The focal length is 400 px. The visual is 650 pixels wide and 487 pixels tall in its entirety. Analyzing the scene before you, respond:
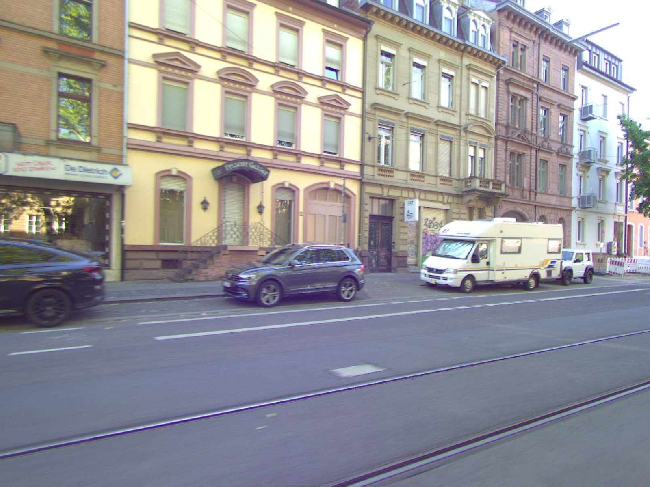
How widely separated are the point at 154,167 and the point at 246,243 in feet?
14.5

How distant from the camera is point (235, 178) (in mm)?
16722

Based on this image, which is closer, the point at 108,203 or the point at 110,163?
the point at 110,163

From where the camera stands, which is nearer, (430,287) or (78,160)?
(78,160)

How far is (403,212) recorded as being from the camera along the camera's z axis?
21.7m

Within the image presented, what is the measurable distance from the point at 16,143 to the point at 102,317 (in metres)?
7.92

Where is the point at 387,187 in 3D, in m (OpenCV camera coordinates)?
(3.29, -2.84, 21.27)

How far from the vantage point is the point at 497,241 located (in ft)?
53.3

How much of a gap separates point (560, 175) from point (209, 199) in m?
27.8

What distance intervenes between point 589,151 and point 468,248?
23.3m

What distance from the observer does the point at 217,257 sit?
15048 millimetres

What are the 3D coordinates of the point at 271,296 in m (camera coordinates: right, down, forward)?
(-1.47, 1.40, 10.95)

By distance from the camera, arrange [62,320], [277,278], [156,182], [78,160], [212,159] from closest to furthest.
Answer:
[62,320] → [277,278] → [78,160] → [156,182] → [212,159]

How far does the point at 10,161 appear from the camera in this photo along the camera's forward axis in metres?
11.0

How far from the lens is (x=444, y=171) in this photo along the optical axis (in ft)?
78.9

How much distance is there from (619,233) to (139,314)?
41407mm

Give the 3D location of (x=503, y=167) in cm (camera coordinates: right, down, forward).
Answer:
(1168, -480, 2690)

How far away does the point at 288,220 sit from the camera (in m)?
18.8

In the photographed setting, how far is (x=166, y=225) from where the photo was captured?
622 inches

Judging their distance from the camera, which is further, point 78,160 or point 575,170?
point 575,170

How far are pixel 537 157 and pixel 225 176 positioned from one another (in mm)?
23907

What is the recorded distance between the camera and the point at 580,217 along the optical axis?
3310 cm

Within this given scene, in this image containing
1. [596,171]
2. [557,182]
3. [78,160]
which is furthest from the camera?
[596,171]
